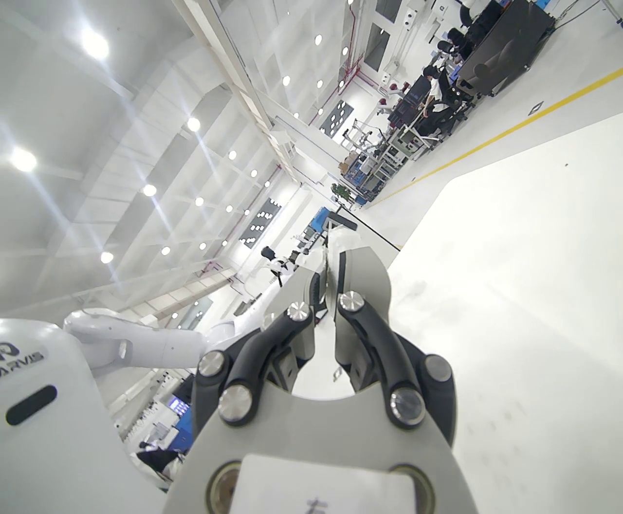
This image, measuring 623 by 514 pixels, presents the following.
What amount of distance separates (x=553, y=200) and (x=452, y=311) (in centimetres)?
20.3

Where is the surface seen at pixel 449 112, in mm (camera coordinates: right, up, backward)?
(2315, 2099, -3768)

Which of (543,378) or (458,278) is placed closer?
(543,378)

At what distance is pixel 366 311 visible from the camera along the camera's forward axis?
3.33 inches

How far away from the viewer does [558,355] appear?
18.6 centimetres

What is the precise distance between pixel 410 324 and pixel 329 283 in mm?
366

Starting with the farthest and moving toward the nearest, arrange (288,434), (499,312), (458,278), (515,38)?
(515,38) > (458,278) > (499,312) > (288,434)

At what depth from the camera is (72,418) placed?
0.302m

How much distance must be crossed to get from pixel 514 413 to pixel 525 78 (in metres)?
3.735

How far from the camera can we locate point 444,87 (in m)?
3.638

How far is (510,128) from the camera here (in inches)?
81.72

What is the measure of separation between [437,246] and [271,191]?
6.555 metres

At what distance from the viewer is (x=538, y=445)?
154 millimetres

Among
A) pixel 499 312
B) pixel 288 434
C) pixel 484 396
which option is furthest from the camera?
pixel 499 312

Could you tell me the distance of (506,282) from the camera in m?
0.289

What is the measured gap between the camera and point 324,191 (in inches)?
256.47

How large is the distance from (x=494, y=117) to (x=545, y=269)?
3.361 meters

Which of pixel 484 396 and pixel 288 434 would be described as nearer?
pixel 288 434

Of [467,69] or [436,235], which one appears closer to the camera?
[436,235]

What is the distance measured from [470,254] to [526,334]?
18.9cm

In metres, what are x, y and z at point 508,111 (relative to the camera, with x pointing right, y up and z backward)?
(2.115, 1.356, -2.356)

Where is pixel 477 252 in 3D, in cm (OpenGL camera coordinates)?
(27.9, -2.1, -38.0)

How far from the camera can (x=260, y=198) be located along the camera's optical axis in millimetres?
6775
